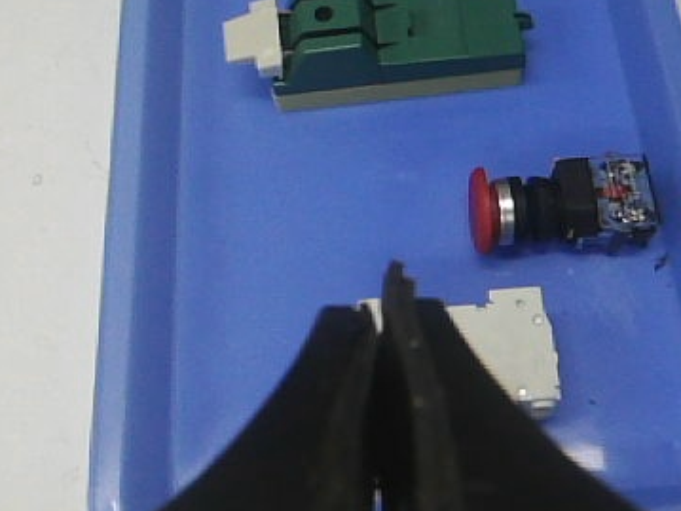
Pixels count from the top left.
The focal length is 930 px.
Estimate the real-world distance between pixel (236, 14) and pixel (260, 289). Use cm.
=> 15.1
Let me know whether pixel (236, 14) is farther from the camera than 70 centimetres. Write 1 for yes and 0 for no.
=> 0
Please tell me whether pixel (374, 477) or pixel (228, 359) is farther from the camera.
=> pixel (228, 359)
